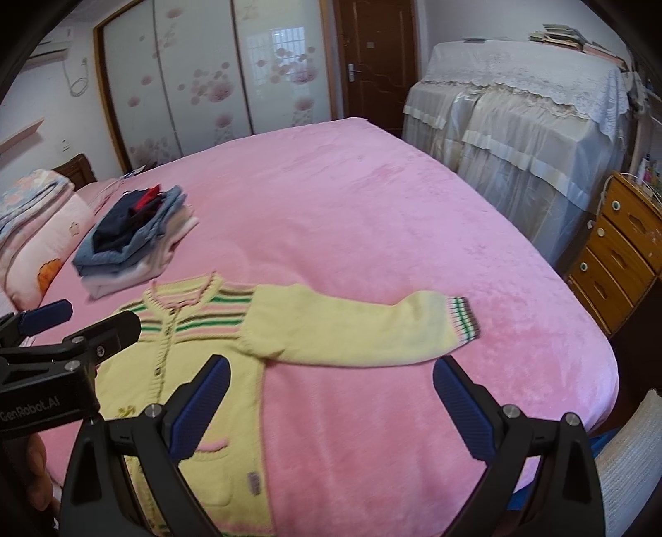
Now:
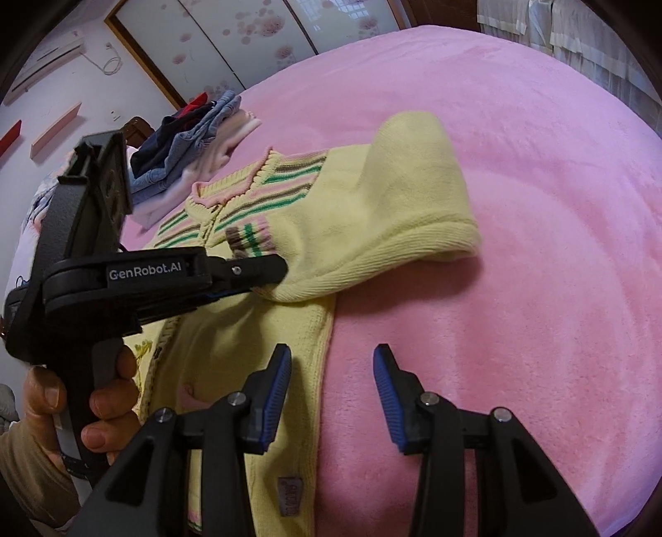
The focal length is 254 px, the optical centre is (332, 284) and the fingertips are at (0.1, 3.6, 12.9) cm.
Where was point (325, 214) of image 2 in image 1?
[256, 339]
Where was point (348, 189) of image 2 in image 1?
[269, 320]
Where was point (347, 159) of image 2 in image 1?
[268, 295]
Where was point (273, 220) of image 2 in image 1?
[222, 337]
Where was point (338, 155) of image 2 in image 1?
[262, 291]
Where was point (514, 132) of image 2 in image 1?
[376, 280]
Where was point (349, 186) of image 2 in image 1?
[269, 318]
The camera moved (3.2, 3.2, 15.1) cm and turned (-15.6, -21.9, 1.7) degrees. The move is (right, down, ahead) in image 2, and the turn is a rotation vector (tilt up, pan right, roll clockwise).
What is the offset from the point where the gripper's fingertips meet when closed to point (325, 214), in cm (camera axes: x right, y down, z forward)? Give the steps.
In image 1: (256, 339)
Lens distortion: too large to triangulate
Depth by eye ≈ 16.4 cm
Right of the camera = (x − centre x) × depth ÷ focal length = (325 − 332) × 16.4 ÷ 254 = -0.5 cm
Down from the camera = (y − centre y) × depth ÷ focal length = (214 − 284) × 16.4 ÷ 254 = -4.5 cm
Offset = (right, down, depth) − fingertips = (-0.5, -4.5, 16.4) − (0.1, 3.6, 12.9) = (-0.6, -8.1, 3.5) cm
Is that point where the fingertips would close? no
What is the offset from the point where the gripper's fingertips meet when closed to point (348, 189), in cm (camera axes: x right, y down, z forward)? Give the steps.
In image 1: (269, 320)
Lens distortion: too large to triangulate
Depth by eye ≈ 17.8 cm
Right of the camera ≈ 1.2 cm
Down from the camera ≈ -7.0 cm
Offset = (right, down, depth) − fingertips = (1.2, -7.0, 17.8) − (0.1, 3.6, 12.9) = (1.1, -10.6, 4.9) cm
Is that point where the fingertips would close? no
